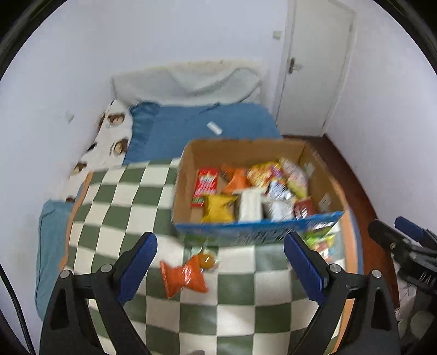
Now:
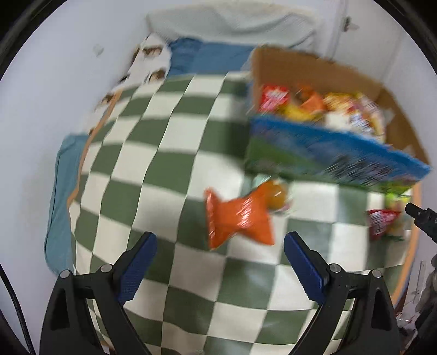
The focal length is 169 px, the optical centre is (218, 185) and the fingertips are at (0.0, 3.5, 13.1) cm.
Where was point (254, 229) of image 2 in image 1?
[194, 283]
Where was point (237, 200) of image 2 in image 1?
[181, 266]
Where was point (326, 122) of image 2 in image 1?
[240, 201]
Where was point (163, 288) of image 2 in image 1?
[142, 325]
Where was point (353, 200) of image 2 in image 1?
[271, 252]
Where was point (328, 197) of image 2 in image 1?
[247, 256]
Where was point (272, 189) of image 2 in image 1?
[202, 257]
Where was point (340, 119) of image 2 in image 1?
[257, 192]
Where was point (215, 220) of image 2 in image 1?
[168, 279]
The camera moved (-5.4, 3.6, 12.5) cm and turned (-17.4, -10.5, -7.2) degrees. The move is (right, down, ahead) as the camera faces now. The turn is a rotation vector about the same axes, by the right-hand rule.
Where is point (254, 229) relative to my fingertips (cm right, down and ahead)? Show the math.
In image 1: (194, 283)
Lens distortion: too large to triangulate
Estimated depth ≈ 20.5 cm
Right of the camera ≈ 4.5 cm
Down from the camera ≈ 5.6 cm
Offset = (right, down, depth) - fingertips = (4.5, 5.6, 20.5) - (0.0, 3.5, 13.1) = (4.5, 2.1, 7.4) cm
Between the fingers? no
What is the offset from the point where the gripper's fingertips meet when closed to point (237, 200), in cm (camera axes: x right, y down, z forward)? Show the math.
In image 1: (181, 266)
Lens distortion: too large to triangulate
Estimated depth ≈ 21.4 cm
Right of the camera = (x - centre x) * depth / focal length = (237 - 218) * 21.4 / 169 = 2.4 cm
Down from the camera = (y - centre y) * depth / focal length = (200 - 185) * 21.4 / 169 = 1.9 cm
Offset = (right, down, depth) - fingertips = (2.4, 1.9, 21.4) - (0.0, 3.5, 13.1) = (2.4, -1.6, 8.3) cm
Between the fingers? no
